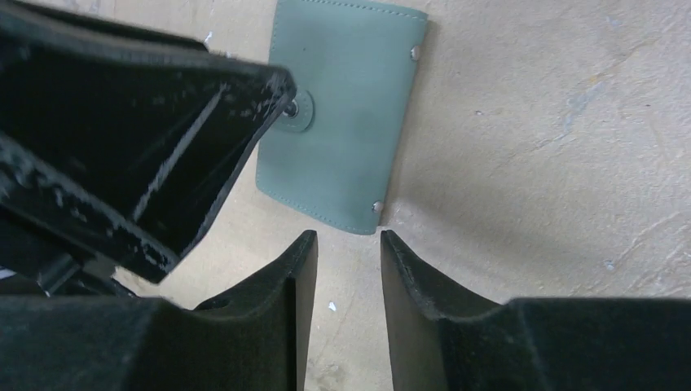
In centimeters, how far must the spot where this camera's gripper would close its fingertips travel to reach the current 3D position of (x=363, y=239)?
4.7

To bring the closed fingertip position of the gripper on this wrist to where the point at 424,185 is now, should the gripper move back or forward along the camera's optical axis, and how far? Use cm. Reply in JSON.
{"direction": "forward", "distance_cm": 2.1}

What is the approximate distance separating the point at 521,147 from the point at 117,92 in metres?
0.140

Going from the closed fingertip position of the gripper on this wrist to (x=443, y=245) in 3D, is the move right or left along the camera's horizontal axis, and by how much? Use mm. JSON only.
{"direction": "right", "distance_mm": 46}

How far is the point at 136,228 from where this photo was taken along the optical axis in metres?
0.094

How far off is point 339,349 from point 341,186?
0.112 meters

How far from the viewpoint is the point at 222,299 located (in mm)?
78

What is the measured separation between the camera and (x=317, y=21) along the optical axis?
16.2 cm

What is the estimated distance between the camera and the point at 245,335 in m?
0.049

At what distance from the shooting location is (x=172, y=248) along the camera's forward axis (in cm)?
10.4

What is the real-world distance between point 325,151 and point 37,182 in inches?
4.54

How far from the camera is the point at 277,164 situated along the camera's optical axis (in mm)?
192

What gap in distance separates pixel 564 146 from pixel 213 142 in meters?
0.130

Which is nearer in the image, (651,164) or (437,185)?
(651,164)

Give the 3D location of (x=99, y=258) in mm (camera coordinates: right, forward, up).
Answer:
(-70, 98, -16)

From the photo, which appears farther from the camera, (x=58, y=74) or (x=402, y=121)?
(x=402, y=121)

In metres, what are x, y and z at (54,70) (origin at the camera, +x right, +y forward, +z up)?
(-0.061, 0.071, 0.027)

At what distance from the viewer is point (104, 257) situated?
90 millimetres

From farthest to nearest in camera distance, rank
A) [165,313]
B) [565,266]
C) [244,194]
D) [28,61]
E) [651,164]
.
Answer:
[244,194], [565,266], [651,164], [28,61], [165,313]

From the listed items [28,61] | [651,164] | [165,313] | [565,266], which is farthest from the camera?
[565,266]

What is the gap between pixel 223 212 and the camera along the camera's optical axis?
0.250 meters

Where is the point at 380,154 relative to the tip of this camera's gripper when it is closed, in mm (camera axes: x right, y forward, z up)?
(15, 15, 37)

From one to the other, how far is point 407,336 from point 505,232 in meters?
0.099

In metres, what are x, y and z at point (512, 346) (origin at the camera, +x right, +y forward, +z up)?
(0.016, 0.035, -0.014)

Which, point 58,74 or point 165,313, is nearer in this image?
point 165,313

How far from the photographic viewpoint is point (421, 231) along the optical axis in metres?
0.177
